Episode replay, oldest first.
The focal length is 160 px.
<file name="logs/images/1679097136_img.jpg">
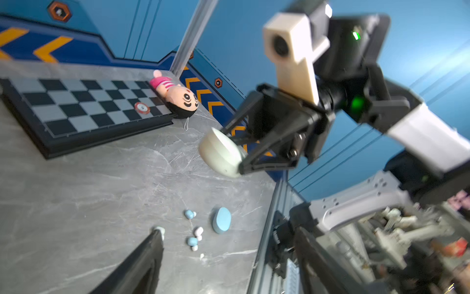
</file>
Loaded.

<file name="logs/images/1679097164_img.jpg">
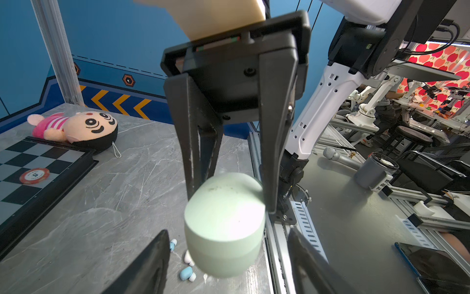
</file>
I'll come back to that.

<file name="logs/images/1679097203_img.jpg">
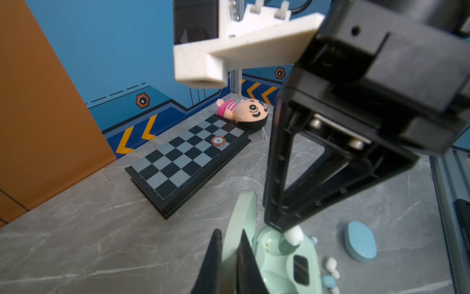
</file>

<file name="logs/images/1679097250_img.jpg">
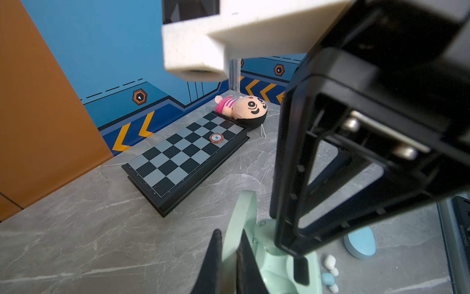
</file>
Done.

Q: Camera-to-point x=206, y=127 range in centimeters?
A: 50.4
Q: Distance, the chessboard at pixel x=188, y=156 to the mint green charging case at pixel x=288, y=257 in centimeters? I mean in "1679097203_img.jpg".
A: 35.7
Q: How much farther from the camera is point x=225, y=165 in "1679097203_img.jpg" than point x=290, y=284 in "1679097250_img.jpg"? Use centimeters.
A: 35.9
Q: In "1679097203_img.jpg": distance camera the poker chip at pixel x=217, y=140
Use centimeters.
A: 46.7
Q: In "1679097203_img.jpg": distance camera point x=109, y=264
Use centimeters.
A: 28.6
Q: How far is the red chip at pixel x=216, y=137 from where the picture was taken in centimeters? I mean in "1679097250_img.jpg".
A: 46.0
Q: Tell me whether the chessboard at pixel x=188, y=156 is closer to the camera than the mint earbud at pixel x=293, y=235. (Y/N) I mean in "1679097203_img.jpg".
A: N
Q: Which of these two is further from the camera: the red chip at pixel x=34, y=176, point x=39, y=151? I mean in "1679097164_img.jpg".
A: point x=39, y=151
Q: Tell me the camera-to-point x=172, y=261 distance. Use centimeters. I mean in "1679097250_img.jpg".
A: 28.2
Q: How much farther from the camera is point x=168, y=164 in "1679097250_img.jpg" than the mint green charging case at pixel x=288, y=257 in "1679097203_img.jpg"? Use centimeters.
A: 29.1
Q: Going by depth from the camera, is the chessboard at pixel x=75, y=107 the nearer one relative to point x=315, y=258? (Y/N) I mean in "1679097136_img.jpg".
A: N
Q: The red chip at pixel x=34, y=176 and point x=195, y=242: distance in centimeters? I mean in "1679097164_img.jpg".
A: 44.9
